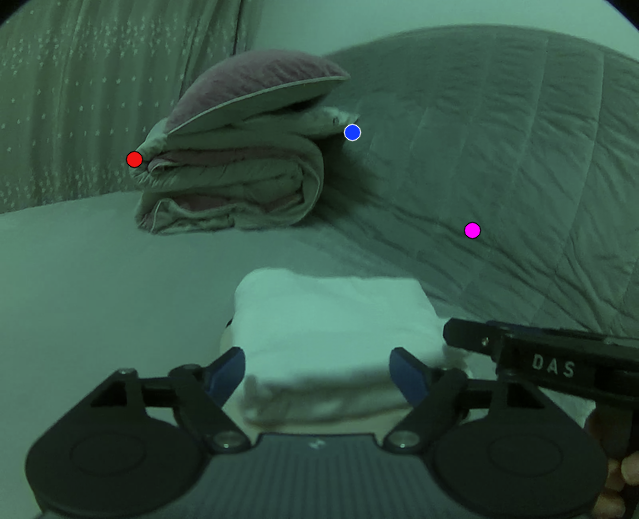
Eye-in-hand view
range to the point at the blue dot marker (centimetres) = 79
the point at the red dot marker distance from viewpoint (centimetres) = 52
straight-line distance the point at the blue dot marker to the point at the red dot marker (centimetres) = 59
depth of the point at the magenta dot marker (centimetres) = 52
